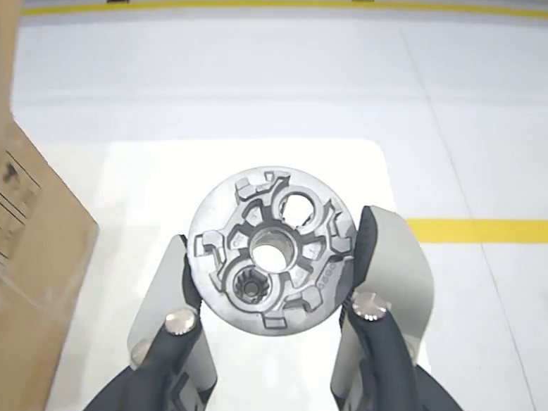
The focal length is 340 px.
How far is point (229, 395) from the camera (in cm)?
29.8
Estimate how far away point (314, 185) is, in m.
0.11
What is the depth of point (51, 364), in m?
0.30
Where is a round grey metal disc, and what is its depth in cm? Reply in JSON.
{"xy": [237, 219], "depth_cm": 11.0}
